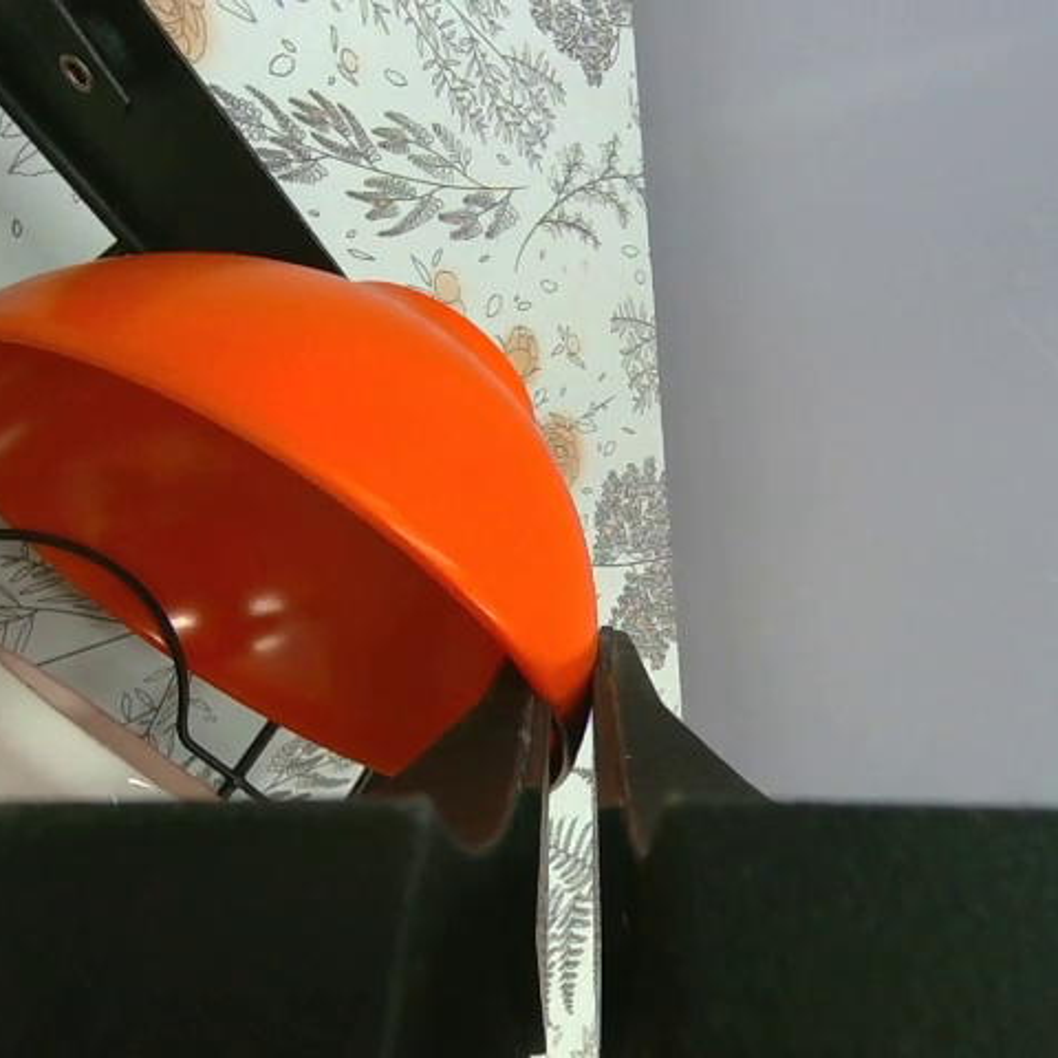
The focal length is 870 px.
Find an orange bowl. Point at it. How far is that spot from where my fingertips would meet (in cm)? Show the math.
Where the fingertips would meet: pixel (576, 650), depth ≈ 14.9 cm
Orange bowl: pixel (303, 450), depth ≈ 9.0 cm
Ahead = object depth − fingertip depth = 9.0 − 14.9 = -5.9 cm
Right of the fingertips ≈ -2.8 cm
Down from the fingertips ≈ -2.8 cm
Total distance = √(ahead² + right² + down²) = √((-5.9)² + (-2.8)² + (-2.8)²) = 7.1 cm
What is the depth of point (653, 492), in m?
0.368
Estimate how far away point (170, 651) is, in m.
0.176
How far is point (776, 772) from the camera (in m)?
0.404
